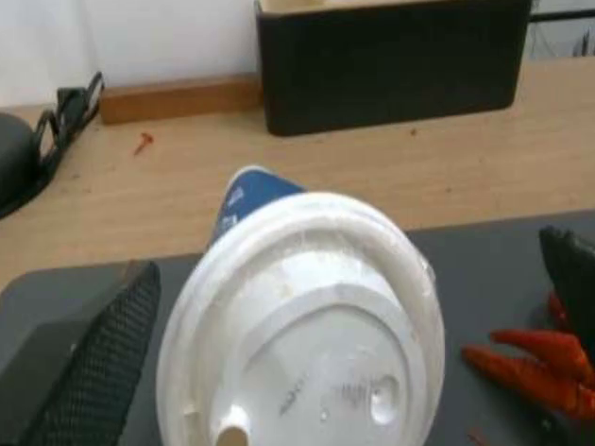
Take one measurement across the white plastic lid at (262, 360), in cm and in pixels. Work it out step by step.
Real size ≈ 8.5 cm
Endpoints: (166, 328), (435, 418)
Size in the image = √((435 − 166)² + (418 − 328)²) = 284 px
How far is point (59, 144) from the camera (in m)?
0.382
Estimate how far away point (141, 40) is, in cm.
42.7
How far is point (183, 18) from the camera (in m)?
0.423
